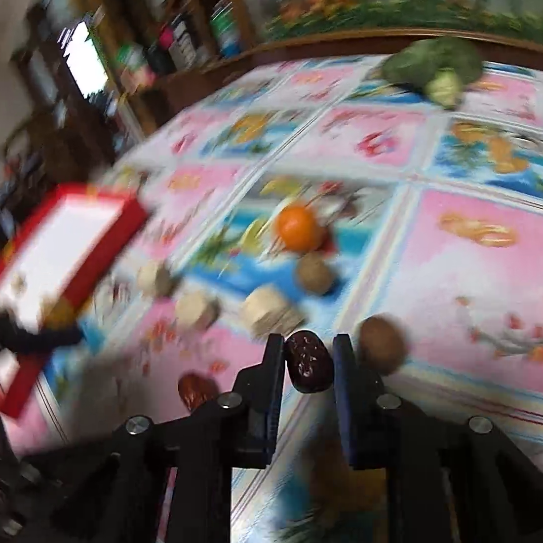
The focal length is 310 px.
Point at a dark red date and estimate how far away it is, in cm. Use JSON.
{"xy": [308, 364], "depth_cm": 11.3}
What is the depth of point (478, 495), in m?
0.044
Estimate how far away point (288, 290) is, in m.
0.180
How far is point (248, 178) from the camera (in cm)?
27.5
